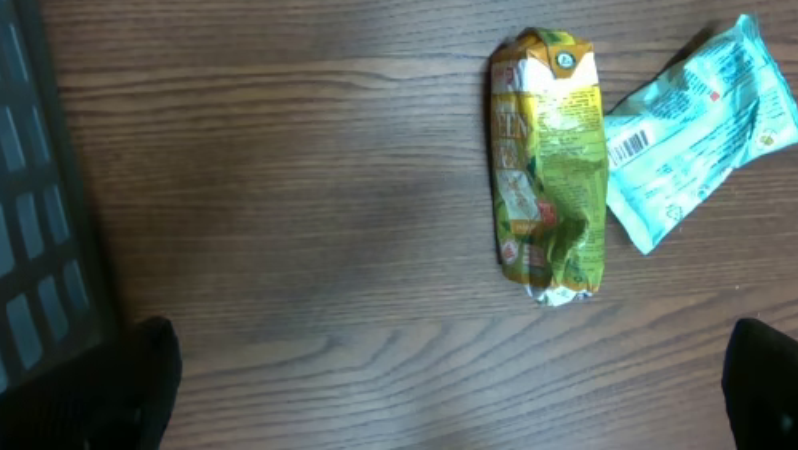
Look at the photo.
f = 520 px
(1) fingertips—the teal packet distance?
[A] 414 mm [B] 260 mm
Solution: B
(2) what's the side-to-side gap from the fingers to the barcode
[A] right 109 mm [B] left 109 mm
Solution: A
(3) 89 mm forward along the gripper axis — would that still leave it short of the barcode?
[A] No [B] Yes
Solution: B
